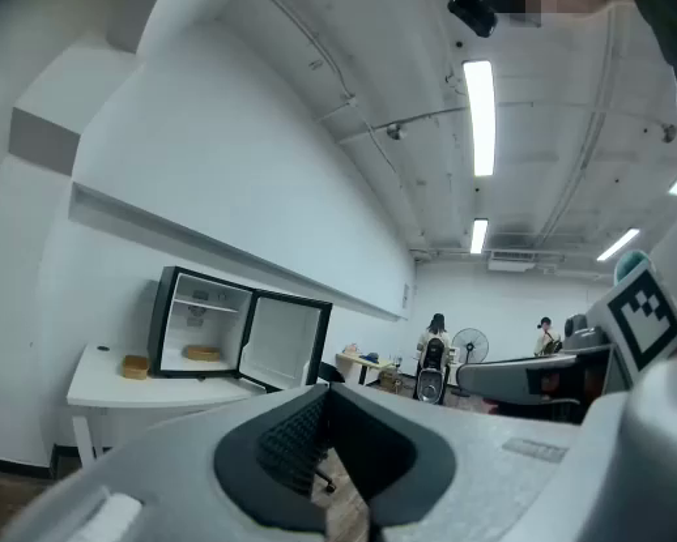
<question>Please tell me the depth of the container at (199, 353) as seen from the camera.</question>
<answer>About 81 cm from the camera.</answer>
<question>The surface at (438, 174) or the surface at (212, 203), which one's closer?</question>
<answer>That would be the surface at (212, 203).</answer>
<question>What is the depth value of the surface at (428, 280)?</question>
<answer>Looks like 486 cm.</answer>
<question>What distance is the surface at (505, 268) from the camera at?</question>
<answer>I'd say 368 cm.</answer>
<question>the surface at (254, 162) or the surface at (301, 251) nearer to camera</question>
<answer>Closer: the surface at (254, 162)</answer>
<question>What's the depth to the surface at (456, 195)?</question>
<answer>That's 284 cm.</answer>
